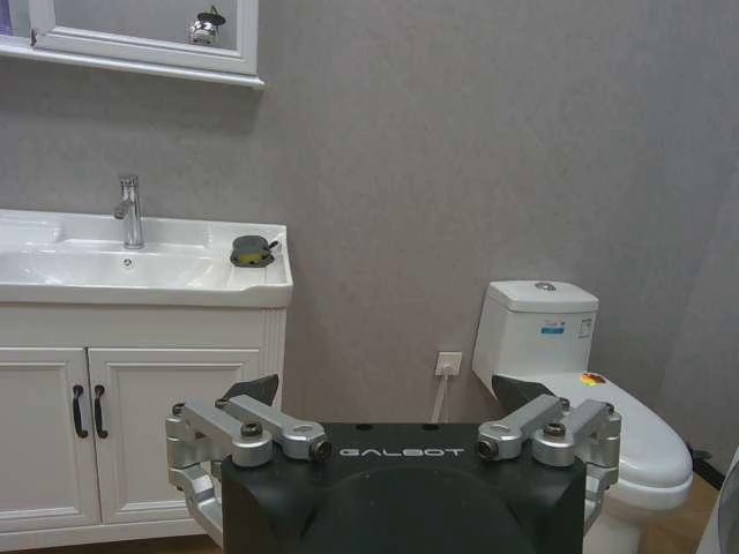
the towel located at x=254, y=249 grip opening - 10 centimeters
